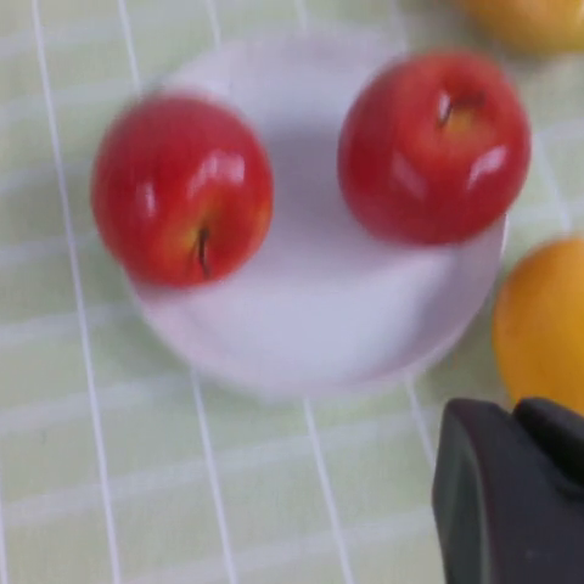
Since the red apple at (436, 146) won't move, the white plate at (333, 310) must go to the right in the image to meet it.
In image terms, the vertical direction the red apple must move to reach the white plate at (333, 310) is down.
